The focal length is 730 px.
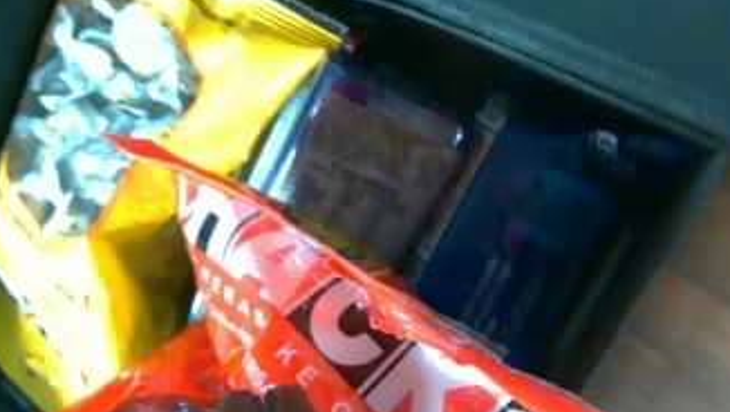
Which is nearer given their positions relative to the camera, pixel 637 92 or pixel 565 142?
pixel 637 92

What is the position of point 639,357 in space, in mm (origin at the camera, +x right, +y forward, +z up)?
(74, 214, -41)

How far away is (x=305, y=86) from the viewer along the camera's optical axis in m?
0.178

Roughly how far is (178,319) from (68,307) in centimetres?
3.2

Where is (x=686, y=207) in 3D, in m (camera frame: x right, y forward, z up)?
(0.054, 0.132, 0.000)

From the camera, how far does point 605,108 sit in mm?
166

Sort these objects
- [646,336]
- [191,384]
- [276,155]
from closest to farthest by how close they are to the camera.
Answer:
1. [191,384]
2. [276,155]
3. [646,336]

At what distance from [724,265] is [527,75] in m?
0.077

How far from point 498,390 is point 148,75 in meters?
0.133

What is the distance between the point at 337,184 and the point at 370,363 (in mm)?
60

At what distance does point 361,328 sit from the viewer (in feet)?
0.415

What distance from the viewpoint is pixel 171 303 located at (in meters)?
0.206

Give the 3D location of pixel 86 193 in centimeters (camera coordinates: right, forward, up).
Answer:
(-8.0, 20.1, 0.3)

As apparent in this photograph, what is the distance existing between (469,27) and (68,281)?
0.425ft

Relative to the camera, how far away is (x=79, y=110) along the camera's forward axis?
212 millimetres

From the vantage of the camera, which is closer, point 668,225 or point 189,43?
point 668,225

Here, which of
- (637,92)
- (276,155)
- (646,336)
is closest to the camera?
(637,92)

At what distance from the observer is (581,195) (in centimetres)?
17.3

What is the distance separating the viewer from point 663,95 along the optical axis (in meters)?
0.129

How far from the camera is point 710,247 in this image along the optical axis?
205 millimetres

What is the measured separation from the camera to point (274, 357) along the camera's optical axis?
0.424 ft

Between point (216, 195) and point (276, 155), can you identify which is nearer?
point (216, 195)

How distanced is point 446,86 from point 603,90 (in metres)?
0.055
